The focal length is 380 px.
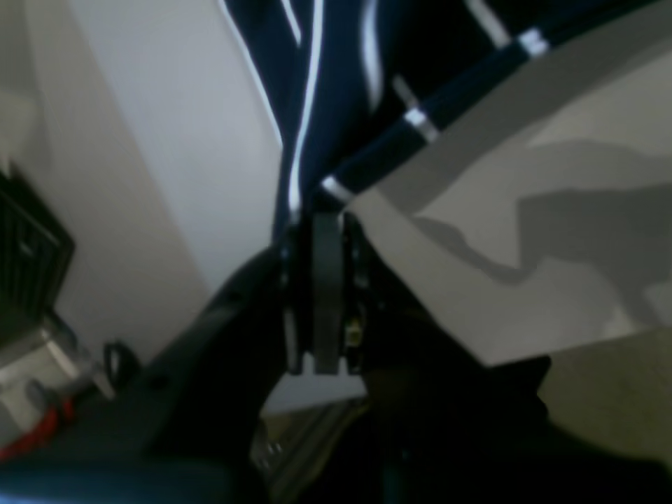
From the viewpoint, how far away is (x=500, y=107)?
0.135m

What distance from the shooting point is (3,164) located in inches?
17.70

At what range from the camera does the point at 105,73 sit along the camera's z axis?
256 mm

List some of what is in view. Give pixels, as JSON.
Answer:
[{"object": "cloth", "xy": [319, 106]}]

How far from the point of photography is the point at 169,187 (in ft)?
0.922

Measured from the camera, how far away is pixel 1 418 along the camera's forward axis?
2.528m

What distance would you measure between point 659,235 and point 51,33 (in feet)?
1.235

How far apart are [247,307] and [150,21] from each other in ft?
0.690

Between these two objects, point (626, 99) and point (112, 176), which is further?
point (112, 176)

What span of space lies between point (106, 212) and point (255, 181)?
216mm

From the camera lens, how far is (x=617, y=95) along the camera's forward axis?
0.116 meters

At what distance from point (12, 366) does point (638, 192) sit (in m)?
3.435

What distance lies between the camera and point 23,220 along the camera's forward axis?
41.6 centimetres

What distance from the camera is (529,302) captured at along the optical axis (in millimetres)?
161

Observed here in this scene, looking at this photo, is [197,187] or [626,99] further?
[197,187]

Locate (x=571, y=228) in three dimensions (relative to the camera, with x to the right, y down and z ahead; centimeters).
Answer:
(8.4, -0.8, 13.9)

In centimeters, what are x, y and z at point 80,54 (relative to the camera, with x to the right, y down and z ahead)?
(-18.1, -14.0, 26.1)

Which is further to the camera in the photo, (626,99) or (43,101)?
(43,101)
